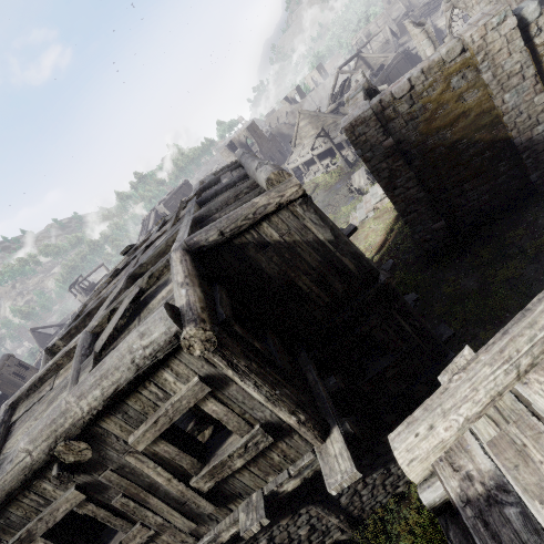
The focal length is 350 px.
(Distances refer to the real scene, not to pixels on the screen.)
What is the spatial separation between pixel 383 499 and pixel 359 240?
1737cm

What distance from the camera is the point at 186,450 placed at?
5.01 metres

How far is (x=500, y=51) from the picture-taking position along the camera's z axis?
11.2m

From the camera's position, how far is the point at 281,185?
6.32m

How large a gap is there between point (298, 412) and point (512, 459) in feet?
10.1

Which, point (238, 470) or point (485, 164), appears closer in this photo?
point (238, 470)

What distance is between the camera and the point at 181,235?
23.7ft

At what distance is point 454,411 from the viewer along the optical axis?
266cm

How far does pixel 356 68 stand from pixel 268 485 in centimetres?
5164

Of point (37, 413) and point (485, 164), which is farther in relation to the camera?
point (485, 164)

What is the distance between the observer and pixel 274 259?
6662 mm

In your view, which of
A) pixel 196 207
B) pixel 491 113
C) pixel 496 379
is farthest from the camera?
pixel 491 113

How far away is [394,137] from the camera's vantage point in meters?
13.6

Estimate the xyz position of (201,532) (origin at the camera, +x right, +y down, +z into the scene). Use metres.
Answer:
(-1.09, 4.04, 5.49)

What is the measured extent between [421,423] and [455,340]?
10.3 meters

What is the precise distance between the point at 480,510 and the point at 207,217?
7.36 metres

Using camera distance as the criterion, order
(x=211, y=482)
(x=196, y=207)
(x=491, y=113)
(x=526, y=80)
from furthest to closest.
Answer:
(x=491, y=113) > (x=526, y=80) > (x=196, y=207) > (x=211, y=482)

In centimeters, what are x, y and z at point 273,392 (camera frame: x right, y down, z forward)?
(2, 164, 482)

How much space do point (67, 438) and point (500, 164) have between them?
1581 centimetres

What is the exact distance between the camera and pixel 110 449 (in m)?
4.81

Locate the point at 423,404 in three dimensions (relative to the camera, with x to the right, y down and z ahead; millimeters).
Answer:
(1274, 1111, 2912)

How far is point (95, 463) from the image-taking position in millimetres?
4854

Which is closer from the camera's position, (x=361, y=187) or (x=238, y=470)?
(x=238, y=470)
